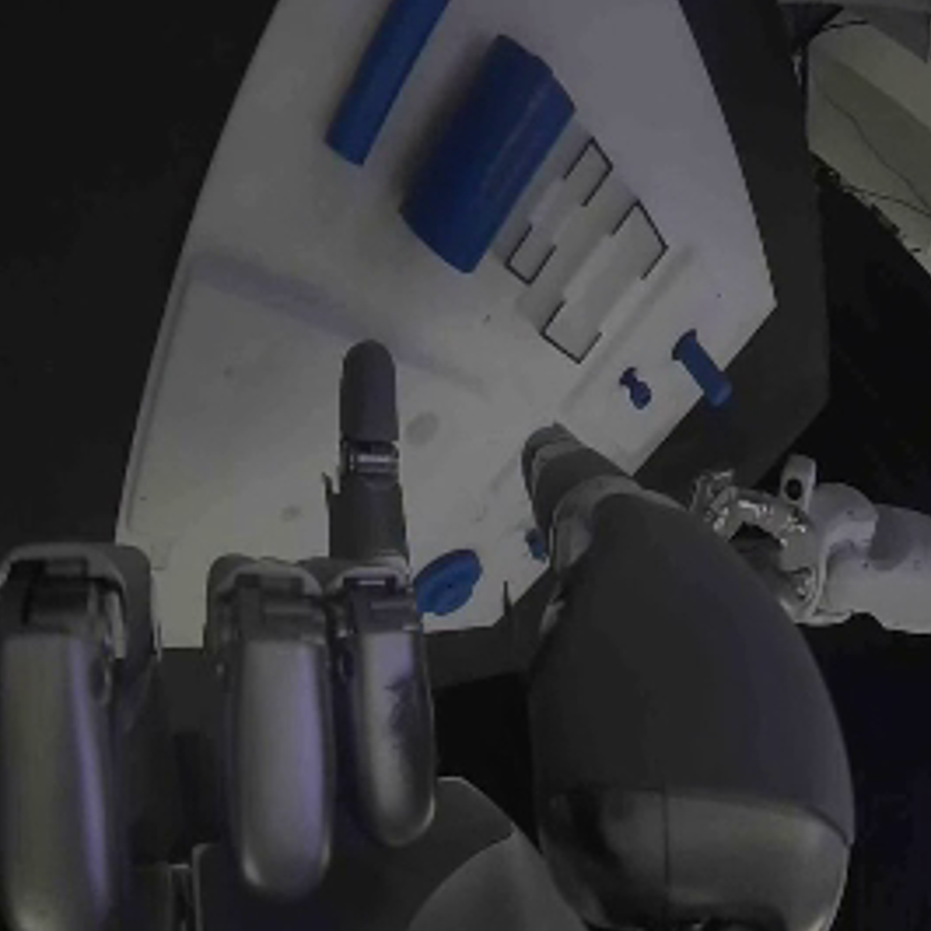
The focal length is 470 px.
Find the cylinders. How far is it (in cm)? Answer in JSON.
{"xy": [484, 134], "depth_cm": 12.7}
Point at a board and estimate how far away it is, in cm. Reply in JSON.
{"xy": [358, 267], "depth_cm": 17.0}
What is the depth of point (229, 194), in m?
0.130
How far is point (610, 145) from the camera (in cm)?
17.4
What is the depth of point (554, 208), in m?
0.175
